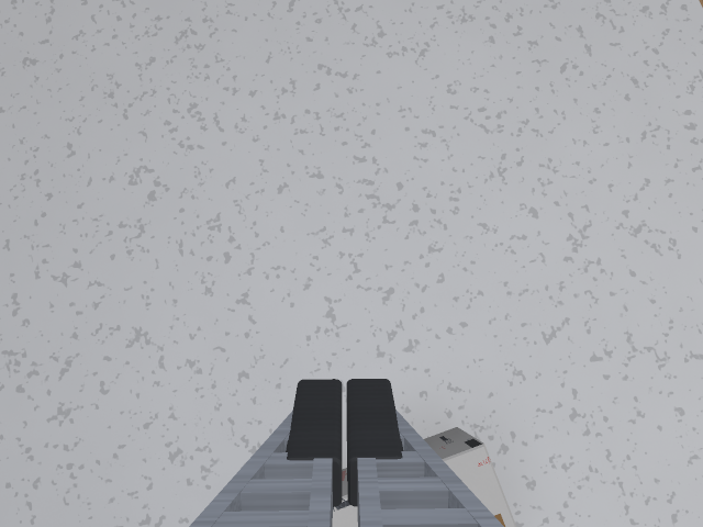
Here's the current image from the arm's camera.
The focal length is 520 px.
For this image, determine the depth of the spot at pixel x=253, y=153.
11.4 in

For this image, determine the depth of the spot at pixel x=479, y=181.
11.2 in

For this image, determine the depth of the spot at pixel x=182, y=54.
12.0 in

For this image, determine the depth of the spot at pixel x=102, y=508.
10.0 in

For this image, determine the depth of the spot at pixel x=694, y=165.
11.1 in

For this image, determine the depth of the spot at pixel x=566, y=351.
10.4 in

